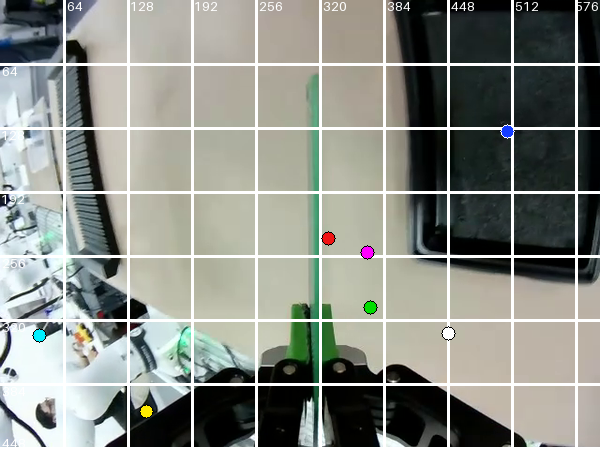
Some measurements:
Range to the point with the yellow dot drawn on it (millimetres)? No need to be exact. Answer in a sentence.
The camera sees the point with the yellow dot drawn on it at a depth of 2166 millimeters.
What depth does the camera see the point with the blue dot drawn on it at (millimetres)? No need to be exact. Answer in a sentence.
As far as I can tell, the point with the blue dot drawn on it is 181 millimeters from the camera.
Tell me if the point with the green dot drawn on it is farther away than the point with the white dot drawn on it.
yes
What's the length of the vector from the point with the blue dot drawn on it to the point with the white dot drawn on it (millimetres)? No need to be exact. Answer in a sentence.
A straight line from the point with the blue dot drawn on it to the point with the white dot drawn on it would be 172 millimeters long.
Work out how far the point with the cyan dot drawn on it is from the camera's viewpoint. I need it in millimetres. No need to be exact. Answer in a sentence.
Seen from the camera, the point with the cyan dot drawn on it lies at a depth of 3307 millimeters.
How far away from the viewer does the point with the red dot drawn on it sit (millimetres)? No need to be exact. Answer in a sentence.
In camera coordinates, the point with the red dot drawn on it has a depth of 305 millimeters.
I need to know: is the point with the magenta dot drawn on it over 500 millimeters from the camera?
no
